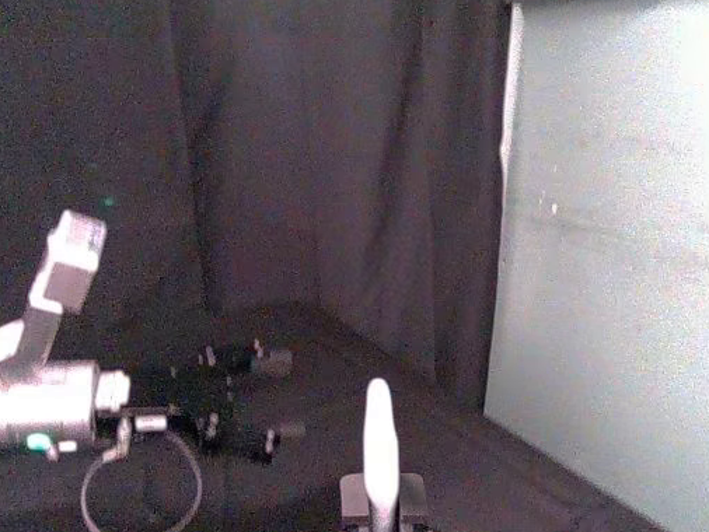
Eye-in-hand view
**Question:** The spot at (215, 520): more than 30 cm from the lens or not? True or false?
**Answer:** true

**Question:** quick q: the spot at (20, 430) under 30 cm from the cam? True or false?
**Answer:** false

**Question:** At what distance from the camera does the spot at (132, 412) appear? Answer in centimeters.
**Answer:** 39.7

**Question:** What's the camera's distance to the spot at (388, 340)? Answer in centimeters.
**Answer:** 100.7

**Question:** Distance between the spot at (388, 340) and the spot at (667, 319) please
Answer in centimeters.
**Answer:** 45.1

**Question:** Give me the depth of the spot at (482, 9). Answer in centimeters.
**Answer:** 84.6

